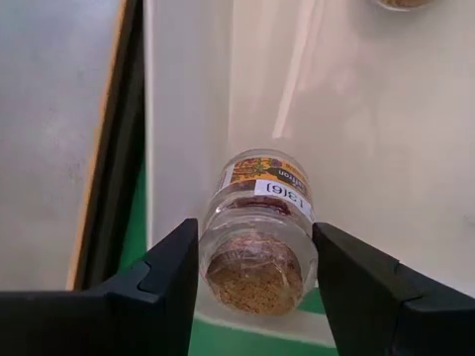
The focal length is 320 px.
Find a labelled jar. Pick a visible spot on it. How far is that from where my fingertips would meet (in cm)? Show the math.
Where the fingertips would meet: at (248, 237), depth ≈ 11.0 cm
Labelled jar: at (258, 251), depth ≈ 9.1 cm
Forward = object depth - fingertip depth = 9.1 - 11.0 = -1.9 cm
Right of the fingertips ≈ 0.1 cm
Down from the fingertips ≈ 0.1 cm
Straight-line distance = sqrt(forward^2 + right^2 + down^2) = sqrt((-1.9)^2 + 0.1^2 + 0.1^2) = 1.9 cm
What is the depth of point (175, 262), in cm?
7.5
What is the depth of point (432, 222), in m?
0.15
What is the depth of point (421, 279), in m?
0.07
